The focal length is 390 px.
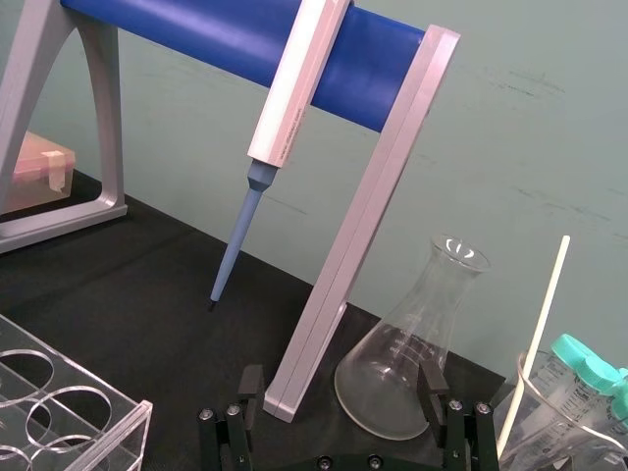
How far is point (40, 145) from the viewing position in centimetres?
40.8

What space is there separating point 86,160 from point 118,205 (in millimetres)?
536

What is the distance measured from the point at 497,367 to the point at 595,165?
359 millimetres

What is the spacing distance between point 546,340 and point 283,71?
620 millimetres

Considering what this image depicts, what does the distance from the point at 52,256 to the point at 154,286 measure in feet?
0.305

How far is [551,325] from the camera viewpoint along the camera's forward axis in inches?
24.27

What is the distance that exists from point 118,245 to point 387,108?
30.4 cm

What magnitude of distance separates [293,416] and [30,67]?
0.319 metres

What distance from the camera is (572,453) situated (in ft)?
0.813

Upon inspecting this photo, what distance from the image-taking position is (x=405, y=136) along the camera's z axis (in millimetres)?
236

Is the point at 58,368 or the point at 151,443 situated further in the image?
the point at 151,443

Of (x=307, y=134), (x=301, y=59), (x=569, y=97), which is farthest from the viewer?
(x=307, y=134)

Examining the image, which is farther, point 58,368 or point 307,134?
point 307,134

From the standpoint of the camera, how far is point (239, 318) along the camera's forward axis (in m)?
0.358

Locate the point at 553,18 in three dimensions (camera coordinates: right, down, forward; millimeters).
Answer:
(306, -291, 497)

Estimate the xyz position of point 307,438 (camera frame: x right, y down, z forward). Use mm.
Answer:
(-7, 139, 271)

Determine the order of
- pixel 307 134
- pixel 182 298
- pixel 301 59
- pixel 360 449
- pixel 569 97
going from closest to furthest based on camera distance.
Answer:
pixel 301 59 → pixel 360 449 → pixel 182 298 → pixel 569 97 → pixel 307 134

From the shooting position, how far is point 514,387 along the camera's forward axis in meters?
0.273

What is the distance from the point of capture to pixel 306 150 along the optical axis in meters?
0.678

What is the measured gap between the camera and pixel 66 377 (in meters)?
0.195

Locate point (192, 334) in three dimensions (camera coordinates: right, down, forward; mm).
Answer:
(-105, 77, 322)

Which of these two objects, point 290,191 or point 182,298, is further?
point 290,191

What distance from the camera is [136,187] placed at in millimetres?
837
